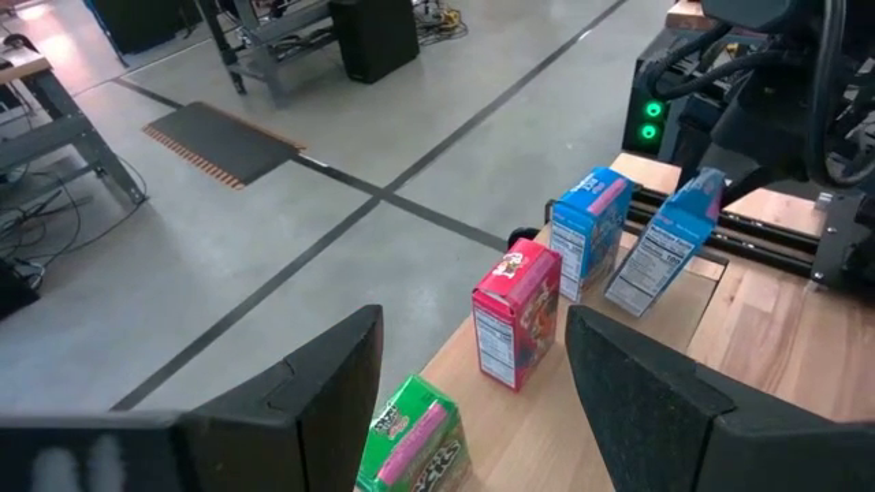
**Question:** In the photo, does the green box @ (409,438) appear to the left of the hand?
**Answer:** Yes.

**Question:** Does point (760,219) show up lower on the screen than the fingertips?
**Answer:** No.

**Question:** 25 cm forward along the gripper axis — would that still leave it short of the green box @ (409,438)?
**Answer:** No.

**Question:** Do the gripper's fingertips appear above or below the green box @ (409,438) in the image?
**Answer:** Above.

